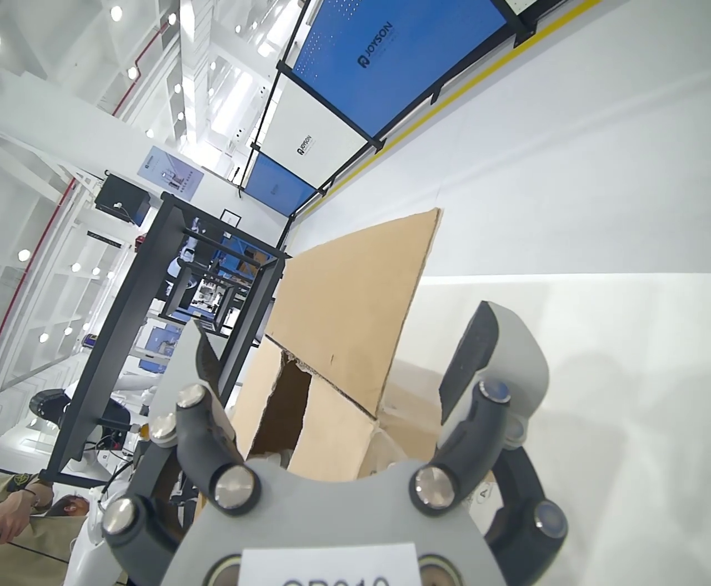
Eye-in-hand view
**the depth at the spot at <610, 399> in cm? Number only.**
17

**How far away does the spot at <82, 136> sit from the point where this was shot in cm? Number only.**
245

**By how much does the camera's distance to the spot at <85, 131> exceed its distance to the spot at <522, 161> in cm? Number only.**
133

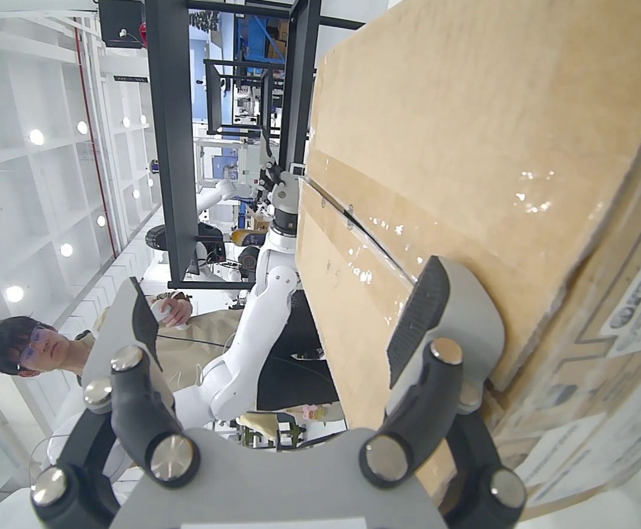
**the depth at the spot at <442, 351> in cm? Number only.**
8

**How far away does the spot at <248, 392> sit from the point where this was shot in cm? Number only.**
56

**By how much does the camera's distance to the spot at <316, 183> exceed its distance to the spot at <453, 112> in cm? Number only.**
17

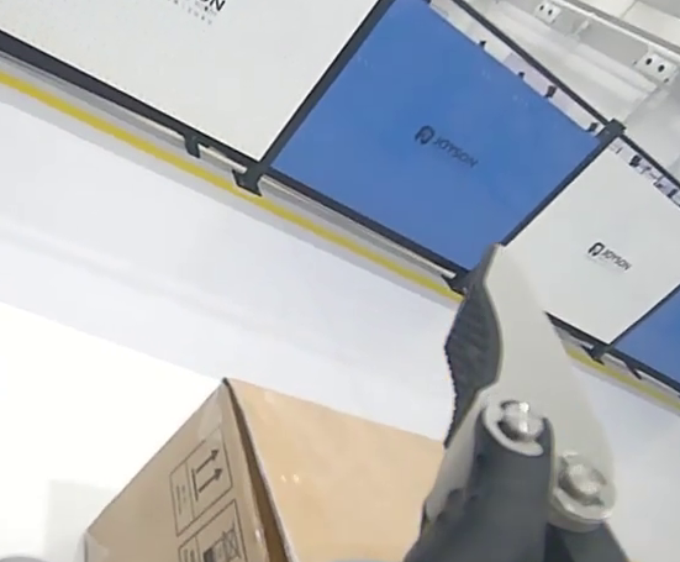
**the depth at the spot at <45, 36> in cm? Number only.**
195

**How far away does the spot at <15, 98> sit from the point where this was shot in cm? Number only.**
185

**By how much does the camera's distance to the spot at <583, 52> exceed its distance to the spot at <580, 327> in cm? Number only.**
248

